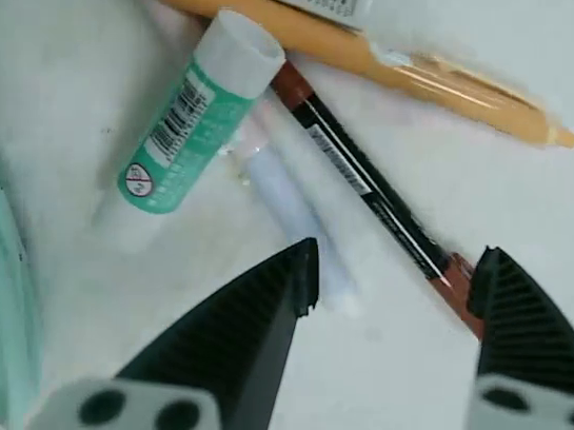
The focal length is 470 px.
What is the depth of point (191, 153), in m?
0.149
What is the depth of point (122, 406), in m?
0.073
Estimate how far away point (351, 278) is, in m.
0.191
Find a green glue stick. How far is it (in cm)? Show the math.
Position in the image: (236, 60)
Edges: (158, 114), (215, 154)
Apparent span = sqrt((215 - 158)^2 + (154 - 114)^2) = 70 px
Physical span ≈ 2.1 cm
Depth = focal length * physical span / apparent span = 470 * 2.1 / 70 = 14.1 cm
